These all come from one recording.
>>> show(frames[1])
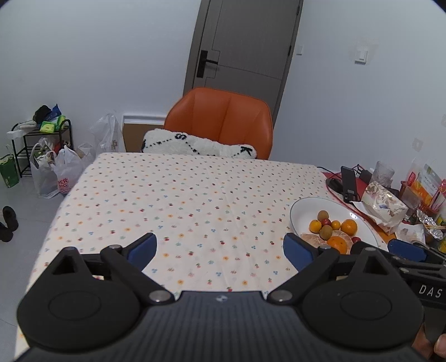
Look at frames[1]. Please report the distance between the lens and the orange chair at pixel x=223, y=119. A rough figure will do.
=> Approximately 90 cm.
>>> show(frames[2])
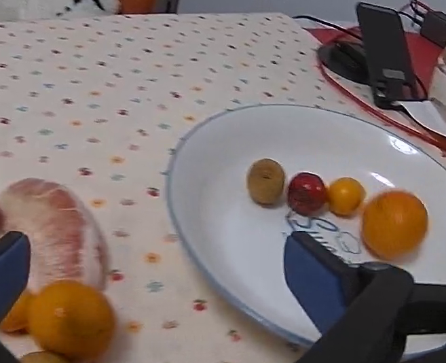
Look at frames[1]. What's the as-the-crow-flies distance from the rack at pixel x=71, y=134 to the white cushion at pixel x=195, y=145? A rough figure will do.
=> I get 143 cm.
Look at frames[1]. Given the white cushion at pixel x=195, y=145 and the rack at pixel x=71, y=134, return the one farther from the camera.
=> The rack, it's more distant.
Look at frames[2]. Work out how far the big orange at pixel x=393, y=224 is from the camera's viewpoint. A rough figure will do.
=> About 29 cm.
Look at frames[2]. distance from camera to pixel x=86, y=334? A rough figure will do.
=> That's 20 cm.
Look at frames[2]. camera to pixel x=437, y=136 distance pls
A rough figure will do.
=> About 45 cm from the camera.
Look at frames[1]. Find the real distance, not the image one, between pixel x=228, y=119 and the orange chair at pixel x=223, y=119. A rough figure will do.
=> They're about 2 cm apart.
